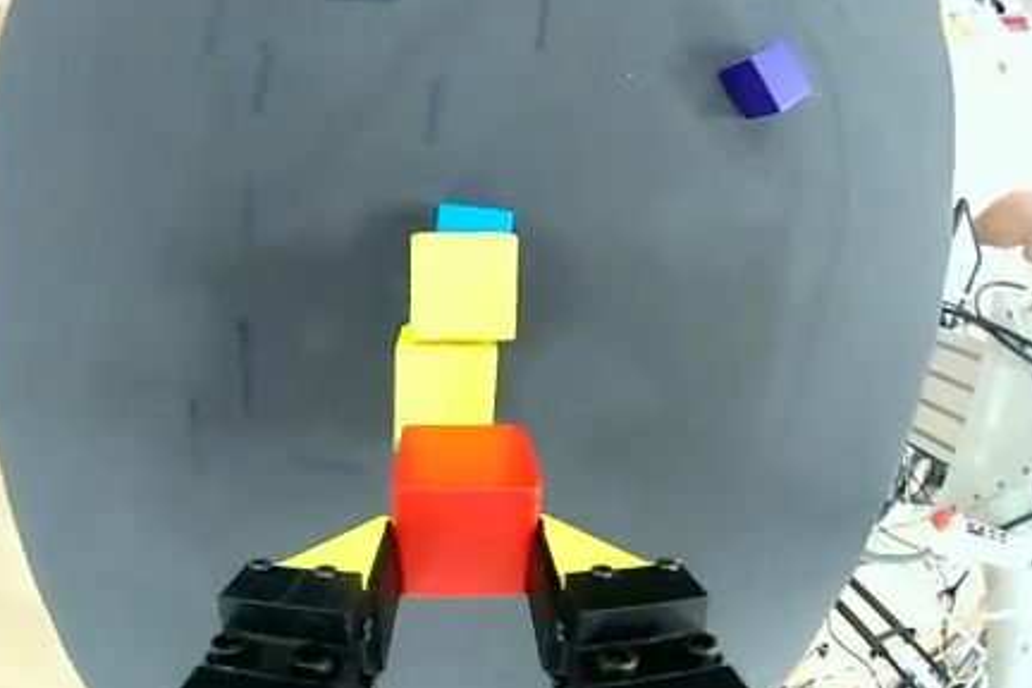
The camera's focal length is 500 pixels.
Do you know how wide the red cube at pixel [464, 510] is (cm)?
Around 3cm.
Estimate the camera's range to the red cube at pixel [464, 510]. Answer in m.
Around 0.10m.
